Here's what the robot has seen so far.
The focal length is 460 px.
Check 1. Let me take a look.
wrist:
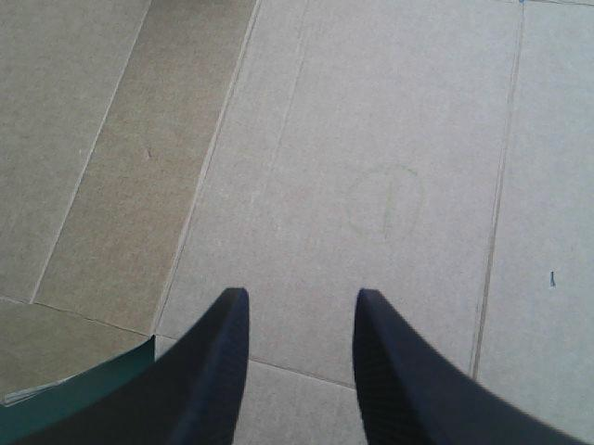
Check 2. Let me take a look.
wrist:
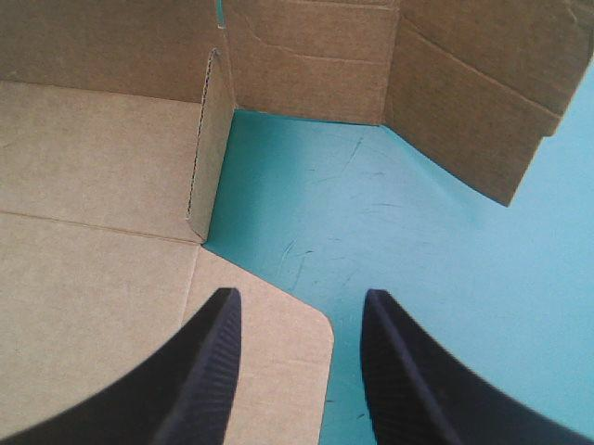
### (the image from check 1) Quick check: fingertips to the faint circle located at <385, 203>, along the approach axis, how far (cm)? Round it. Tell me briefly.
Approximately 17 cm.

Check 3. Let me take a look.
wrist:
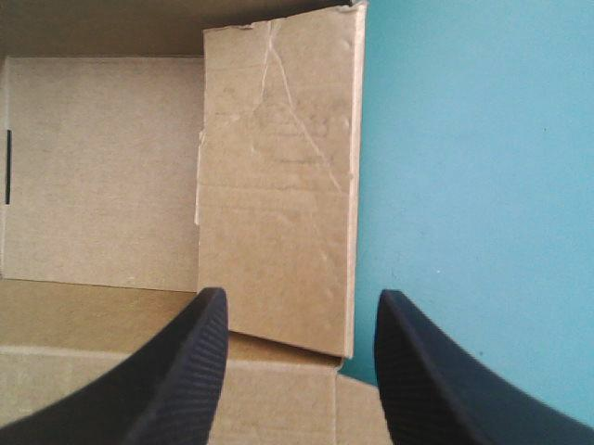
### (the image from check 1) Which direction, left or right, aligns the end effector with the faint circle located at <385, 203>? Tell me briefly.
Right, judging by the image.

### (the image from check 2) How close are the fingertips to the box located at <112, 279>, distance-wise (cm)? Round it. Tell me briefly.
The fingertips are 22 cm from the box located at <112, 279>.

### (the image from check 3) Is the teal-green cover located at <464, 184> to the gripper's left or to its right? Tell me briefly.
Pretty sure it's right.

